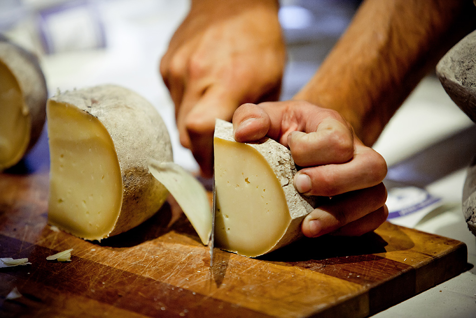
- Would the spot at pixel (316, 264) be more than 1.1 m from the camera in this shot? Yes or no?
- no
- So how far away from us is the cut cheese wedge at (103, 160) in this picture? Measure in m.
- 0.484 m
- Please report the distance between the lens and the spot at pixel (125, 143). Measure in m.
- 0.480 m
- What depth would a depth sensor at the camera report for the spot at pixel (272, 195)? Measure in m.
- 0.449 m
- What distance separates the spot at pixel (75, 172) from the camera? Measure in m.
- 0.505 m
- What distance separates the spot at pixel (125, 143) from the cut cheese wedge at (103, 160)? Measure in m.
- 0.022 m
